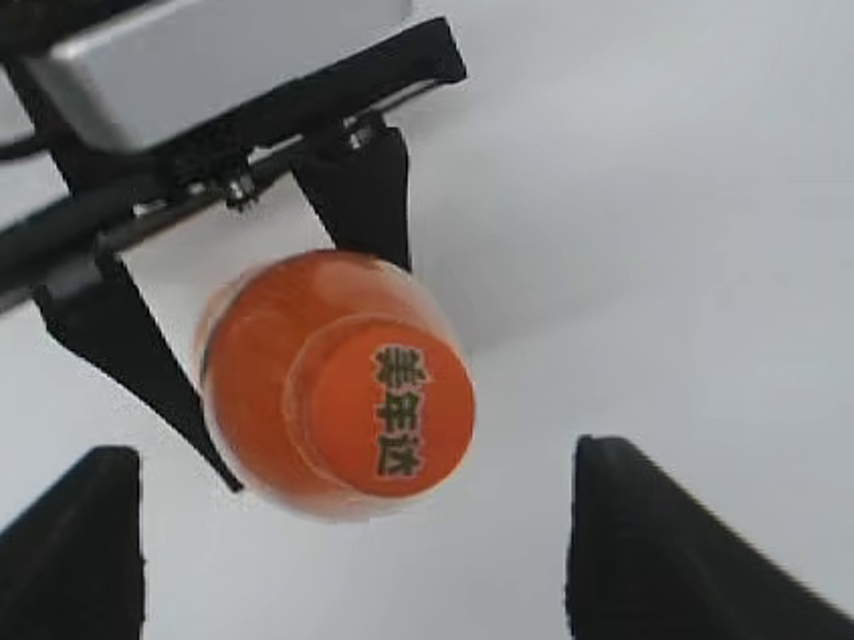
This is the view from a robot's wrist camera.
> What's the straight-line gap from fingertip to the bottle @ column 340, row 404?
1.8 inches
